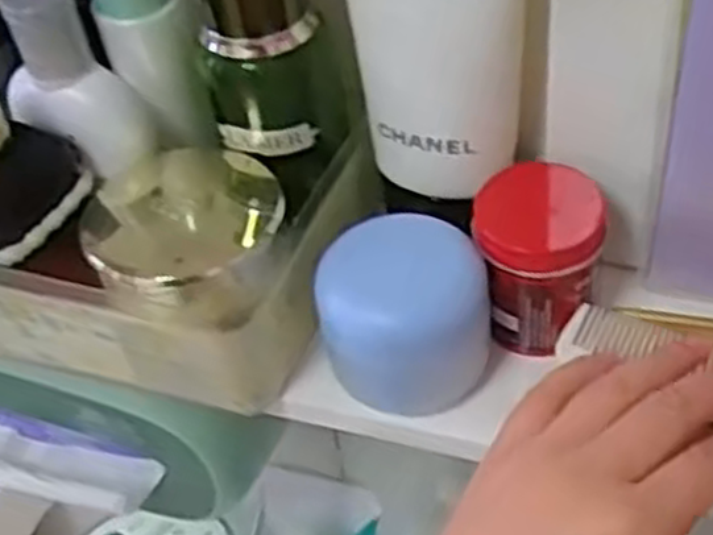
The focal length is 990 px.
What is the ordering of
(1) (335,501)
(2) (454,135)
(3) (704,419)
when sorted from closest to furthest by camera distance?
(3) (704,419), (2) (454,135), (1) (335,501)

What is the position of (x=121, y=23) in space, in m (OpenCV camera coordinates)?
(-0.084, -0.092, 0.394)

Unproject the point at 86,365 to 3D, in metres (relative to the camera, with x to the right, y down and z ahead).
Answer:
(-0.102, 0.039, 0.421)

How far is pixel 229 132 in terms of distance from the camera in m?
0.403

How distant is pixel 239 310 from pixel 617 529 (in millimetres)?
158

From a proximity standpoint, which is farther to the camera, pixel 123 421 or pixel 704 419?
pixel 123 421

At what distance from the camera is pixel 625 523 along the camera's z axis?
0.281 metres

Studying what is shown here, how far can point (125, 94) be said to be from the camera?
40.5 cm

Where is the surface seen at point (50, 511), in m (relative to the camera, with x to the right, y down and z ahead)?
(-0.233, 0.193, 0.849)

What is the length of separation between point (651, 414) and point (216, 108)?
20.5cm

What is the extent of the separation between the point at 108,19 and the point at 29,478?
23.6 cm

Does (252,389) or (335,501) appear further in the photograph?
(335,501)

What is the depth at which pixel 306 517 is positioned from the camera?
0.666 meters

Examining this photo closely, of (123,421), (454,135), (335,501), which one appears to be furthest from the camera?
(335,501)

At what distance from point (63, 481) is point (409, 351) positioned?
228 mm

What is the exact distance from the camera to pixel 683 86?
0.313 meters

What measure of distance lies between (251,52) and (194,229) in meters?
0.087

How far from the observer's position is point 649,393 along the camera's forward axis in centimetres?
31.7

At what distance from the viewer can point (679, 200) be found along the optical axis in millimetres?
355

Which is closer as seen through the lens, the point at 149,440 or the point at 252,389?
the point at 252,389

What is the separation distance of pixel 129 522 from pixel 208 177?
0.289 m

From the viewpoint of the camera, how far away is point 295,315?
1.289 ft

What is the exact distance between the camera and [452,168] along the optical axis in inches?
15.45
